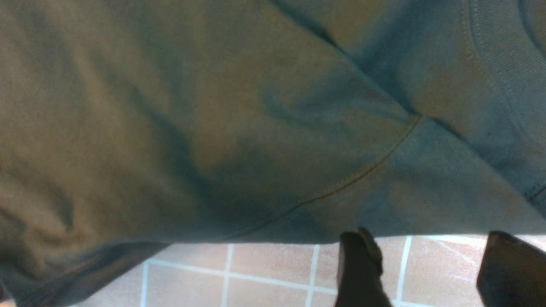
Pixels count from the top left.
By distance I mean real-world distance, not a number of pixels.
The vector from the spot at pixel (x=224, y=176) to the spot at pixel (x=33, y=137) has a length of 4.3in.
In the comparison between the spot at pixel (x=71, y=293) and the spot at pixel (x=357, y=31), the closer to the camera is the spot at pixel (x=357, y=31).
Along the camera's viewing axis, the spot at pixel (x=288, y=247) is 8.4in out.
The depth of the spot at pixel (x=33, y=137) is 8.5in.
The spot at pixel (x=492, y=211) appears at a camera distance of 7.8in.
The depth at the spot at pixel (x=224, y=176) is 8.3in.
Looking through the camera, the spot at pixel (x=23, y=280) is about 9.1in away.
